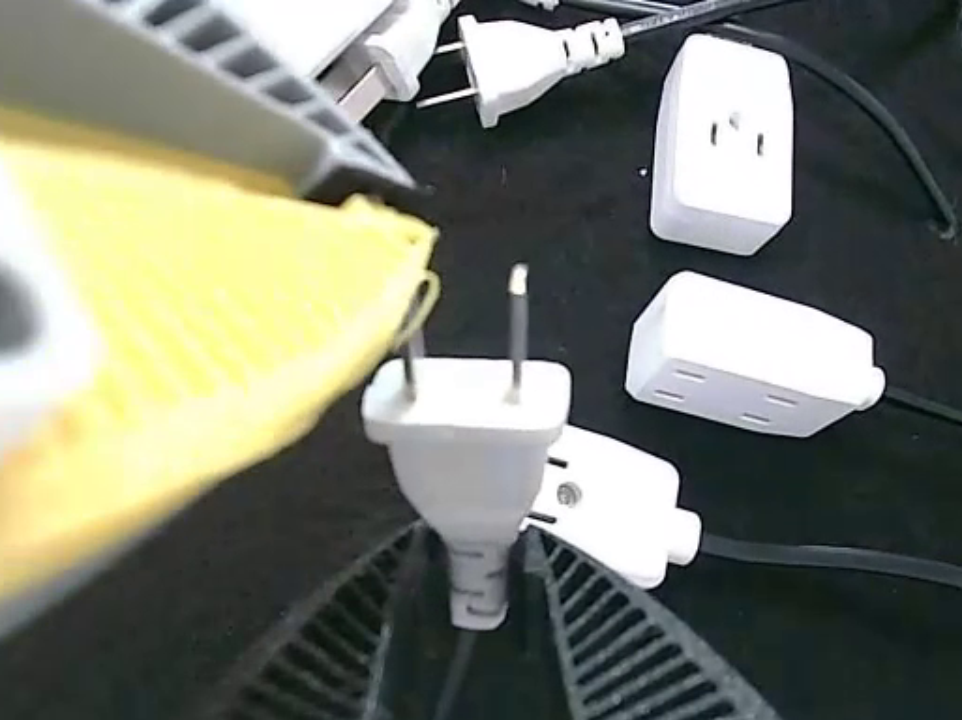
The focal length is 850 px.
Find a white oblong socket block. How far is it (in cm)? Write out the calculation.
Location: (754, 357)
Opposite edges: (633, 328), (883, 394)
Size in pixels = sqrt((883 - 633)^2 + (394 - 328)^2) = 259 px
True size ≈ 5.7 cm
Depth = focal length * true size / size in pixels = 850 * 5.7 / 259 = 18.7 cm
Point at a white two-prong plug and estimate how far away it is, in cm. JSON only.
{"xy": [471, 424], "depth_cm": 10.3}
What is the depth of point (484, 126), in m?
0.20
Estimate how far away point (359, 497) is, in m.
0.18
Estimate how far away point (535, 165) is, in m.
0.21
